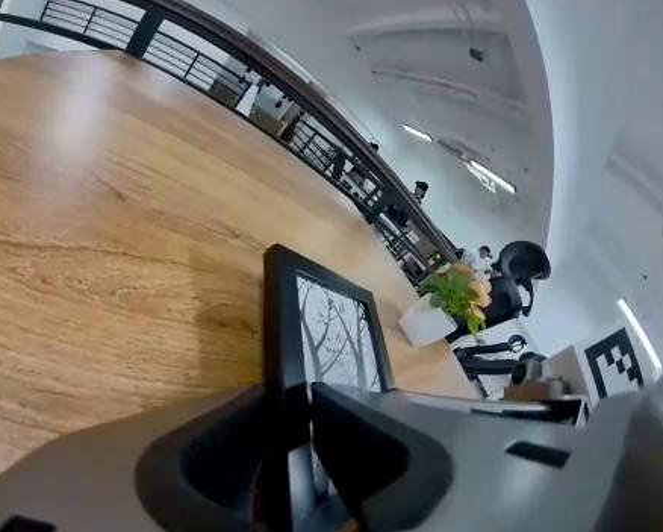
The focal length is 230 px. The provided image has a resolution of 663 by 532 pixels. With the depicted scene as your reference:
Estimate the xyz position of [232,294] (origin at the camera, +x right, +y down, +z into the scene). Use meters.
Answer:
(-0.065, 0.019, 0.139)

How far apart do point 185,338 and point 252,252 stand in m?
0.105

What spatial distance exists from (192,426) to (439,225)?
5.646 m

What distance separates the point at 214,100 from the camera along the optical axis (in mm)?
545

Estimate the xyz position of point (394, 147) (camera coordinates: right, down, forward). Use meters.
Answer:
(1.694, -3.037, 5.630)

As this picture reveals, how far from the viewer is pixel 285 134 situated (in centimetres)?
516.8

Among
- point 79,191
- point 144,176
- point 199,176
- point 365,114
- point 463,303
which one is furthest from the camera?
point 365,114

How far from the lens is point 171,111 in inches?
10.67

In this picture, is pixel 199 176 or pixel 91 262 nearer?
pixel 91 262

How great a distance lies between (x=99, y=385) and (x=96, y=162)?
163 millimetres

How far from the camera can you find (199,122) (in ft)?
1.055

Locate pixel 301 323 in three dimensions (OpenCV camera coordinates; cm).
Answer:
(-1.6, 3.2, 12.3)

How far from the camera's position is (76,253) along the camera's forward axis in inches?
2.75

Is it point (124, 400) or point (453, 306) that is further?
point (453, 306)

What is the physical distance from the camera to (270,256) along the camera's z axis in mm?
130

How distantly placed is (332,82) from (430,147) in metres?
2.836

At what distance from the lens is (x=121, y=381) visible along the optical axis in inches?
2.37

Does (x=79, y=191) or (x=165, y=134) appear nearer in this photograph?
(x=79, y=191)

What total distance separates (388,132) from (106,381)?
6816 millimetres

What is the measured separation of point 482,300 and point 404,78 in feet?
18.850

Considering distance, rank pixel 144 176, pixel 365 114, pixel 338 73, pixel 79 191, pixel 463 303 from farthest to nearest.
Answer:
pixel 365 114
pixel 338 73
pixel 463 303
pixel 144 176
pixel 79 191

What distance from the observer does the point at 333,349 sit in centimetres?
13.1

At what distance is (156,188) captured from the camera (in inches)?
5.68
